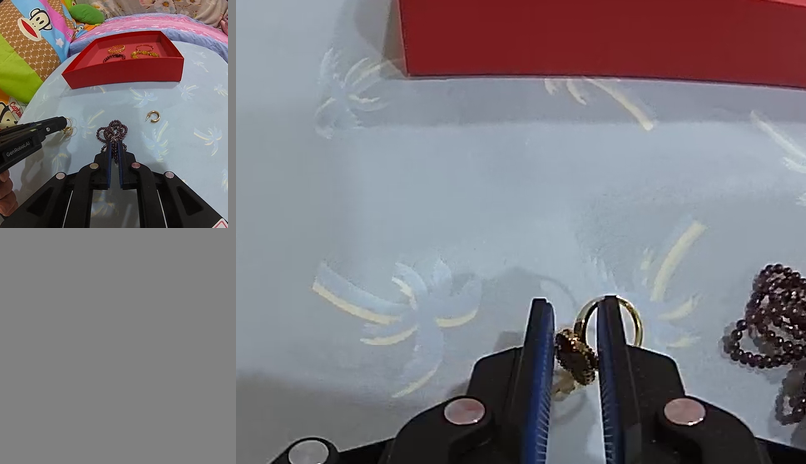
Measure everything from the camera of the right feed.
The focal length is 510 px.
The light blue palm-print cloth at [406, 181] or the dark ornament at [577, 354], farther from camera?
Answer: The light blue palm-print cloth.
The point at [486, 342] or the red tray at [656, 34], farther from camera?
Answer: The red tray at [656, 34].
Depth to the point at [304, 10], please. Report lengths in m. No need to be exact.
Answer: 0.20 m.
